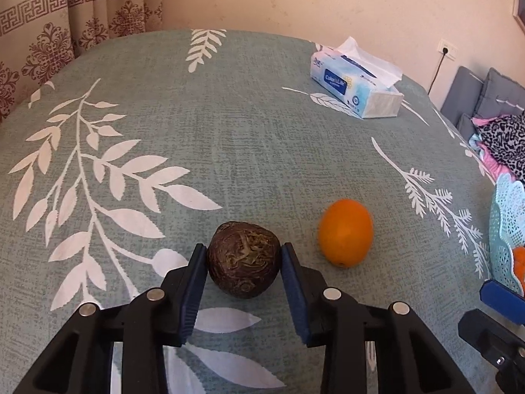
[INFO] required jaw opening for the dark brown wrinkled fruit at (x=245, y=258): 37 millimetres.
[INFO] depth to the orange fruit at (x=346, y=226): 128 millimetres.
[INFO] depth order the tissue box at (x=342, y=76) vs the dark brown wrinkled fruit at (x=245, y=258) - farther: The tissue box.
